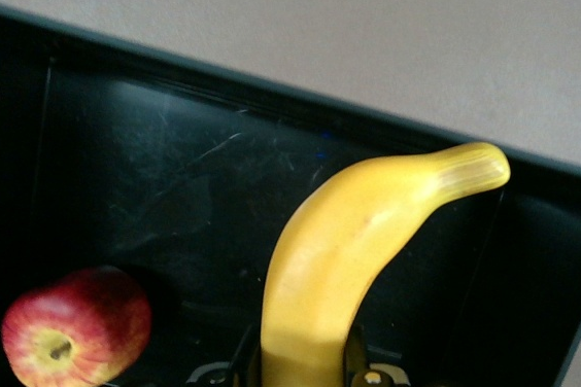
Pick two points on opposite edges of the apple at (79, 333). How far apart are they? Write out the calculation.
True size: about 6.1 cm
Edges: (56, 282), (102, 384)
Size in the image = sqrt((102 - 56)^2 + (384 - 282)^2) = 112 px
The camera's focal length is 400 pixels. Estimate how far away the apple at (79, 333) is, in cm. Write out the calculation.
Depth = focal length * true size / size in the image = 400 * 6.1 / 112 = 21.8 cm
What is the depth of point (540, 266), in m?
0.209
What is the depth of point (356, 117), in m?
0.187
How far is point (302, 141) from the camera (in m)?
0.253
